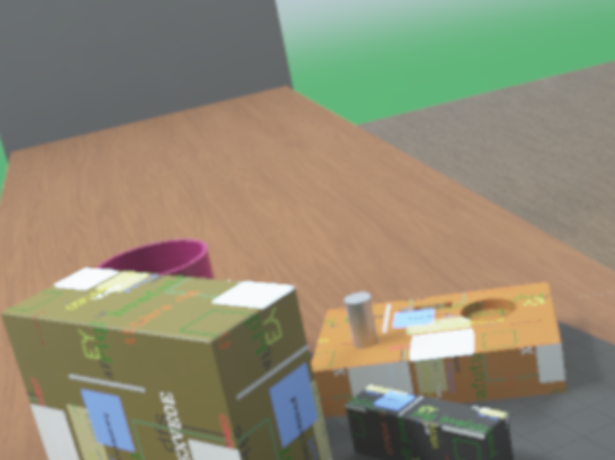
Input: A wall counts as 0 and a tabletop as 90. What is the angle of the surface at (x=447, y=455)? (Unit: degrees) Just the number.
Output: 0
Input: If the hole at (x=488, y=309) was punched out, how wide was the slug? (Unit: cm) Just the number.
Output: 3.7
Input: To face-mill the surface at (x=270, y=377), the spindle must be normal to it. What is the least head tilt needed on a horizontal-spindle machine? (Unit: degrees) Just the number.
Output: 0
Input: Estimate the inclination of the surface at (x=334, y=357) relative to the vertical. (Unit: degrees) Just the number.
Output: 89
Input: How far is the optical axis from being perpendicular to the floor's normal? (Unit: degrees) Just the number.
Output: 17
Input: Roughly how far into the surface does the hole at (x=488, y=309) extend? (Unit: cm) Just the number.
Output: 0.8
